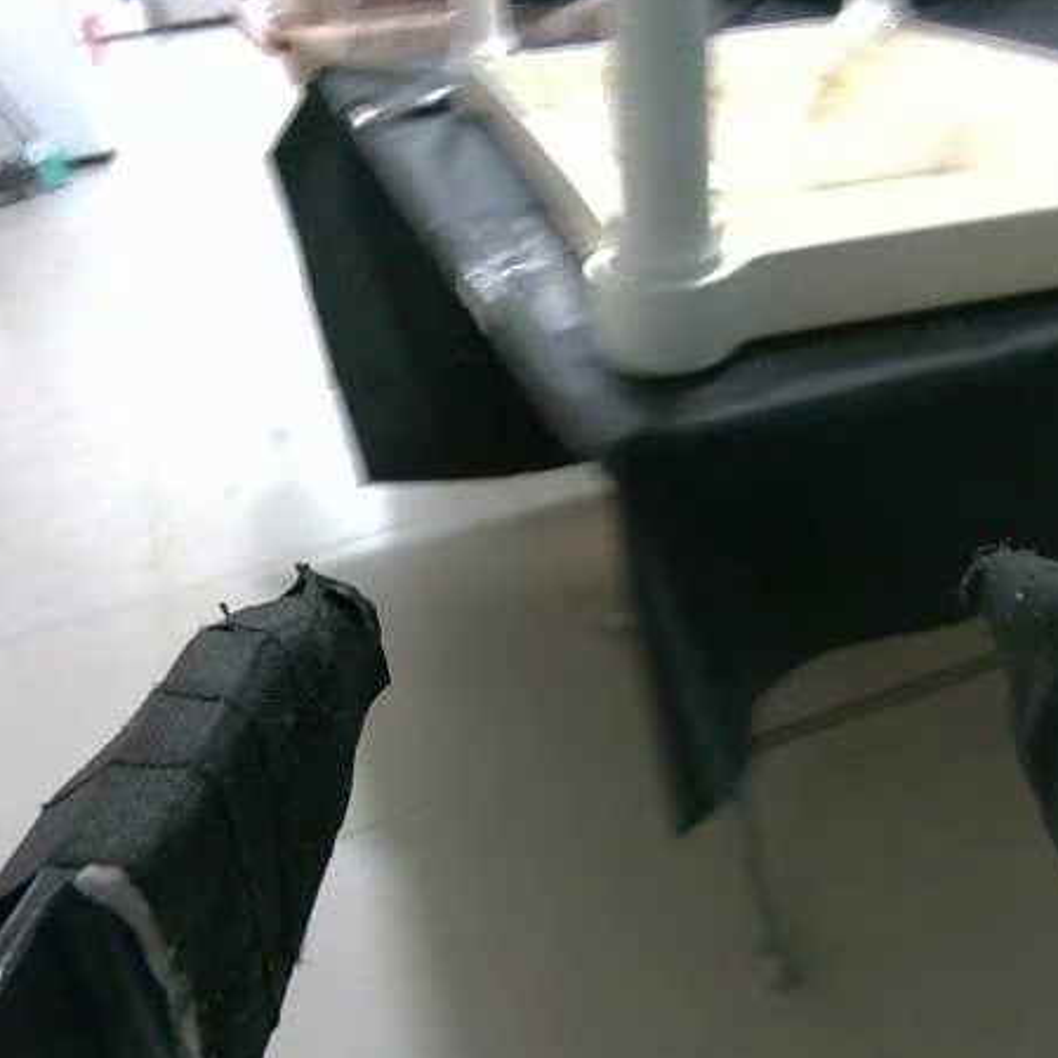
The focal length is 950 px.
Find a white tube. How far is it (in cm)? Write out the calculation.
Pixel: (665, 236)
Endpoints: (617, 116), (709, 116)
Apparent span = 709 − 617 = 92 px
True span ≈ 3.1 cm
Distance from the camera = focal length × true span / apparent span = 950 × 3.1 / 92 = 32.0 cm
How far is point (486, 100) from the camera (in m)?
0.69
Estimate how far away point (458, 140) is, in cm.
66.6
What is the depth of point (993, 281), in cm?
39.1
